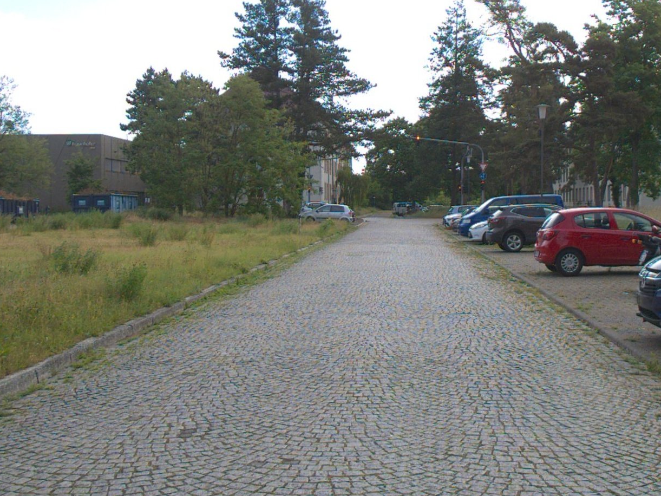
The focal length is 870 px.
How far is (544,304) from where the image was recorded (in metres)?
13.9

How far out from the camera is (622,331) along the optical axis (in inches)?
429

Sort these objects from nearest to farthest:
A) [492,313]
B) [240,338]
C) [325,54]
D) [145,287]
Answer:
[240,338] → [492,313] → [145,287] → [325,54]

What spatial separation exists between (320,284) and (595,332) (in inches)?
273

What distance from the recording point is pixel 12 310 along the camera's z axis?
10.1 meters

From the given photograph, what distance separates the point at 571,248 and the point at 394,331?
10256mm

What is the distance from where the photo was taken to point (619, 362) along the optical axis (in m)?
8.93

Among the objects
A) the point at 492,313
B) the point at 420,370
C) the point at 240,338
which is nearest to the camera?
the point at 420,370

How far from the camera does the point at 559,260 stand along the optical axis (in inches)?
771

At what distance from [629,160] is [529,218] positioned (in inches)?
1875

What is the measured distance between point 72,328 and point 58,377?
5.63ft

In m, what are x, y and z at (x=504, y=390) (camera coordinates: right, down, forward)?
(1.45, 1.13, 7.32)

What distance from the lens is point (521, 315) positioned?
12.4 m

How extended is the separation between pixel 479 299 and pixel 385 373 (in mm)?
6228

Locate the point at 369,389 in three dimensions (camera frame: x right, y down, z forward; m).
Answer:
(0.33, 1.13, 7.37)

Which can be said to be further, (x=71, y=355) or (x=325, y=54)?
(x=325, y=54)

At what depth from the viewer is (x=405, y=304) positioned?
13.4 meters

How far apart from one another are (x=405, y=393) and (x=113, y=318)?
519cm

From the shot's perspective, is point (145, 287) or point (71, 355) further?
point (145, 287)

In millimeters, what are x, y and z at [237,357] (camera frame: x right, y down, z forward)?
(-942, 1059, 8978)

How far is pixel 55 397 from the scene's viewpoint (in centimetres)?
755

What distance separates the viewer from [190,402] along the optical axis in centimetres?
699

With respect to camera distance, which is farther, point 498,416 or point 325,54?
point 325,54
